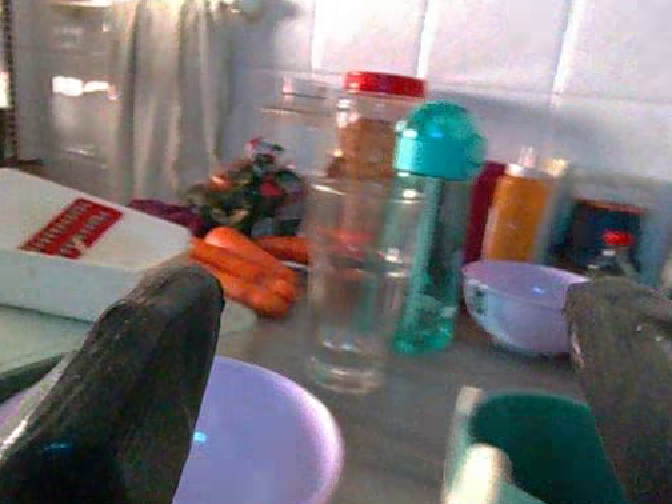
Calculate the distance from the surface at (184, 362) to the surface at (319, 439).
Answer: 177 millimeters.
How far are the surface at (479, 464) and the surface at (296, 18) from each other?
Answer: 806 millimeters.
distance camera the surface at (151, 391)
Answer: 67 millimeters.
